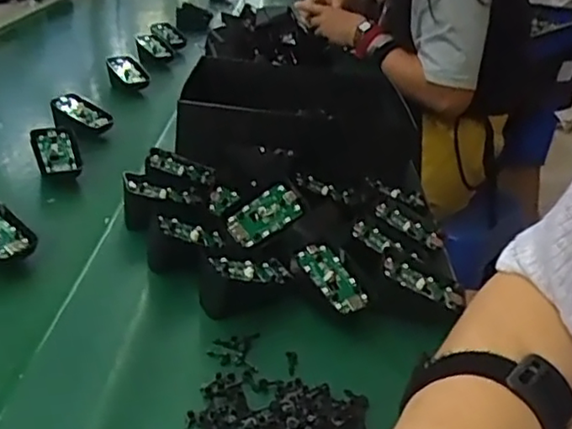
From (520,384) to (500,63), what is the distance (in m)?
0.901

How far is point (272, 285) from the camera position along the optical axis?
45.5cm

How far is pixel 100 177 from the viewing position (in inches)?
25.27

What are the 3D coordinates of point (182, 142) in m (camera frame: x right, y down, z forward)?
(-0.095, -0.066, 0.583)

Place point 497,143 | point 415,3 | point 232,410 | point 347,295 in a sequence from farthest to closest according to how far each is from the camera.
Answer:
point 497,143 > point 415,3 > point 347,295 > point 232,410

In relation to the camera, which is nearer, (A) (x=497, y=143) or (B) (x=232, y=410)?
(B) (x=232, y=410)

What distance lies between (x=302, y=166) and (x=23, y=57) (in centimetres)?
66.7

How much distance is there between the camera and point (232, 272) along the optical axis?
0.453 m

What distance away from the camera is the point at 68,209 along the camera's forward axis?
581 mm

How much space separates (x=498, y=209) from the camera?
122.4cm

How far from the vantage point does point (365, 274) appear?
1.566 ft

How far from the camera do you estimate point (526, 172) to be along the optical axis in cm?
153.0

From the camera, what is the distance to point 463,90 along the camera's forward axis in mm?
994

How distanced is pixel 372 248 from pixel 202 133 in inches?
7.63

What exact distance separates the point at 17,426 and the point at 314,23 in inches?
35.45

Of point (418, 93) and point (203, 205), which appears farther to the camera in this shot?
point (418, 93)

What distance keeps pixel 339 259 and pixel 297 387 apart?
0.119 metres

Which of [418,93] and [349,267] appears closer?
[349,267]

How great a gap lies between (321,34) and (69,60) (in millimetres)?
449

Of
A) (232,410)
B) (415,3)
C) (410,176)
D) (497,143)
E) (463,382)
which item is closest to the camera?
(463,382)

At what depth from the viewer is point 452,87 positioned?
985 mm

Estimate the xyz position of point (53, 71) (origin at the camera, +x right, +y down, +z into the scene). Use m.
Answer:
(-0.402, -0.248, 1.093)

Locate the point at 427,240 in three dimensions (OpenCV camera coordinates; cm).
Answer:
(12.1, 2.3, 54.7)
